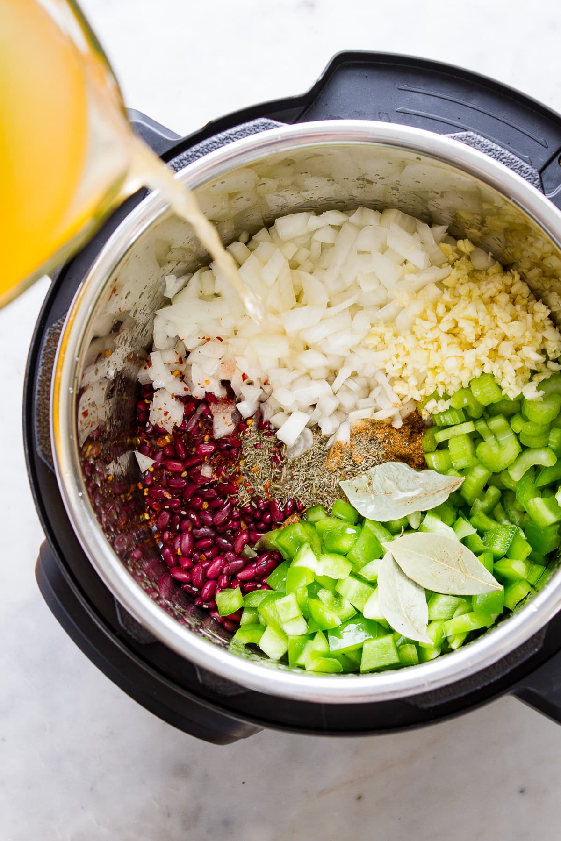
Question: Guess how far the bay leaf near (398, 490) is from the lens.
Answer: ~17.4 inches

Question: Measure the straight-line distance from the green pepper piece near (351, 634) to the bay leaf near (398, 490).
Answer: ~3.0 inches

Question: Distance between point (504, 717) and point (247, 464) please
Answer: ~7.7 inches

Question: In the actual world, point (107, 125) is how far from point (429, 407)?
Answer: ~8.8 inches

Question: Could you estimate how far the green pepper piece near (351, 634) is from the camera?
Answer: ~16.2 inches

